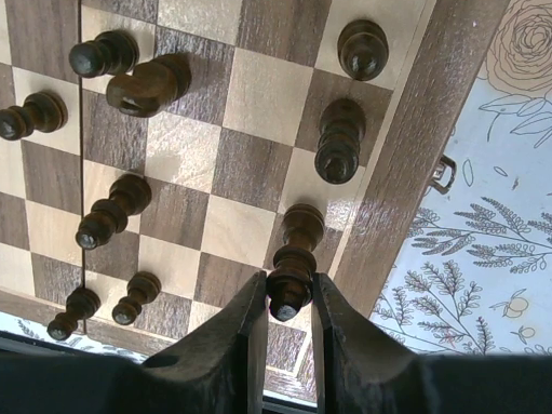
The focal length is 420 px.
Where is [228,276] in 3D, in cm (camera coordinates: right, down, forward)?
(-2.3, 3.3, 20.3)

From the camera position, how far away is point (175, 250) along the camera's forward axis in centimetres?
20.1

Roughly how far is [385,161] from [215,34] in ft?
0.257

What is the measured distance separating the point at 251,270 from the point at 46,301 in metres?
0.120

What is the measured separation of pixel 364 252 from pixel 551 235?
0.296 feet

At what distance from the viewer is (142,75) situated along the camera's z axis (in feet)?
0.460

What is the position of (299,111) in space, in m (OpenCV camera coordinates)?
(0.009, -0.036, 0.163)

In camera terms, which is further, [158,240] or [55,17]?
[158,240]

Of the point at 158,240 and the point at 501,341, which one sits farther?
the point at 501,341

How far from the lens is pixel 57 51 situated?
16.8 centimetres

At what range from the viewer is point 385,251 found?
0.599 feet

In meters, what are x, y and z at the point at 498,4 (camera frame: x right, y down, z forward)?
(0.072, -0.065, 0.136)

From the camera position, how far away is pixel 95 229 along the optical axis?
6.11 inches

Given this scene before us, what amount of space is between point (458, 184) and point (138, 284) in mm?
156

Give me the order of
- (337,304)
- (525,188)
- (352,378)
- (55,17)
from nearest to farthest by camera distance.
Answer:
(352,378) < (337,304) < (55,17) < (525,188)

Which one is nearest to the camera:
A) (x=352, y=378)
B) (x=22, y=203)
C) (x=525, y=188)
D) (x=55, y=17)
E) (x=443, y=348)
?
(x=352, y=378)

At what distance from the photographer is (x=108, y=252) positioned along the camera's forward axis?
8.22 inches

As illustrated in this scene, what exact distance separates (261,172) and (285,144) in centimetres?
1.6

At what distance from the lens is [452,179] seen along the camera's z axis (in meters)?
0.167

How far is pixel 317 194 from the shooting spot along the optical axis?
176mm

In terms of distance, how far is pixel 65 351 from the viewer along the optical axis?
0.956 ft

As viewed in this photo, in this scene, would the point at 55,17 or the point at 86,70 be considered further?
the point at 55,17

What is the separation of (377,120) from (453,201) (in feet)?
0.207
